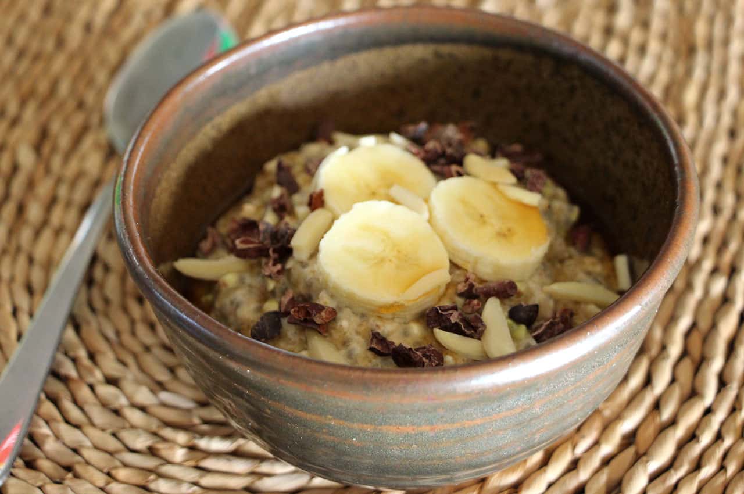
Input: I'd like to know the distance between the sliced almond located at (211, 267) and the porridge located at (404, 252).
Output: 48 mm.
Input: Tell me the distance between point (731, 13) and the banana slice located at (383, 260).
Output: 169 mm.
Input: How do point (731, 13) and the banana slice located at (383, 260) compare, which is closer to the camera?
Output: The banana slice located at (383, 260).
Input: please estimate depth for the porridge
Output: 276 mm.
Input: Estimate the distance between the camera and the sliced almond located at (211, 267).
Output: 289 mm.
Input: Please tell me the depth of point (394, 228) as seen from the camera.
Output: 280 mm.
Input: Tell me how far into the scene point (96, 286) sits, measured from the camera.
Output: 325 mm.
